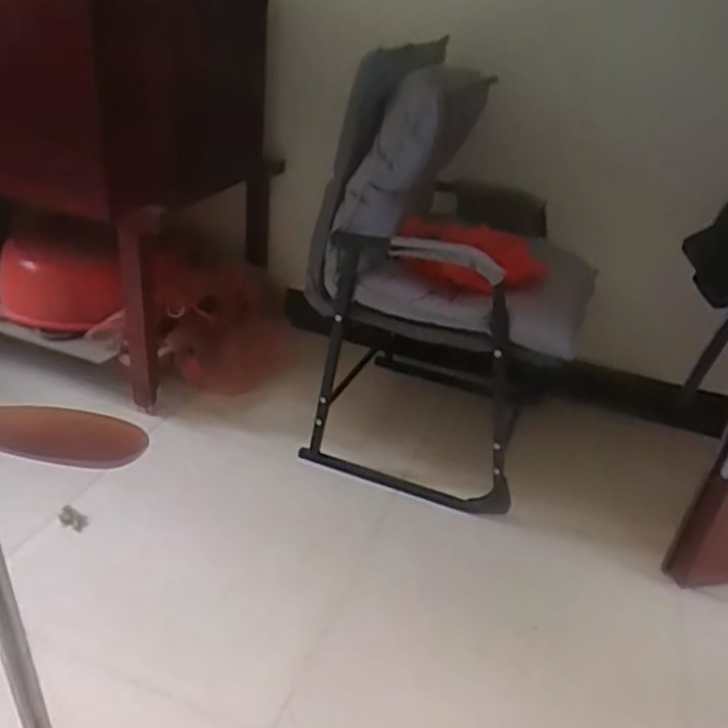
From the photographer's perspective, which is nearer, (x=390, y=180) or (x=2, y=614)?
(x=2, y=614)

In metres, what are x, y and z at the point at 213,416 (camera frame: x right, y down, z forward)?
(-0.428, 0.149, 1.918)

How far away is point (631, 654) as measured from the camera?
1188 millimetres

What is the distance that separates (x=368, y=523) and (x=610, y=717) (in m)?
0.600

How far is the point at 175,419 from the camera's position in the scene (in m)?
1.891

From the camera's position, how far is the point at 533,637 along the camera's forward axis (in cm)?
120.0

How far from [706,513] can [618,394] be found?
0.581 metres

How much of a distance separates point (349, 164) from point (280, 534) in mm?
846

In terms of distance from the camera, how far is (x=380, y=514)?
1.498m

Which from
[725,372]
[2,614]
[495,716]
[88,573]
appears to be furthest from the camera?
[725,372]

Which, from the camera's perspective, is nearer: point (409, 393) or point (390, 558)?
point (390, 558)

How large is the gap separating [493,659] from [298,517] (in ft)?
1.858

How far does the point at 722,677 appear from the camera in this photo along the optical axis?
3.906ft

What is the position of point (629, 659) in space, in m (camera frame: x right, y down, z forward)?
(0.463, 0.516, 1.173)

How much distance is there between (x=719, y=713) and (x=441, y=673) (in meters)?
0.481

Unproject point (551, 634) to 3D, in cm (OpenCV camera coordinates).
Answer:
(33.7, 48.7, 121.0)

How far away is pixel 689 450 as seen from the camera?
72.15 inches

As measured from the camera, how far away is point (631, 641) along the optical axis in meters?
1.211

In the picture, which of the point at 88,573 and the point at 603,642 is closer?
the point at 603,642

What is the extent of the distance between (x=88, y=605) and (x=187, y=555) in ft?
0.731

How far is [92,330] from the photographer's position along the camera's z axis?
2026mm

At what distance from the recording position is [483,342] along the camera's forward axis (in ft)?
4.557

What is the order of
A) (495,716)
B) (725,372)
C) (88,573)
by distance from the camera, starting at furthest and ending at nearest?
(725,372) > (88,573) > (495,716)
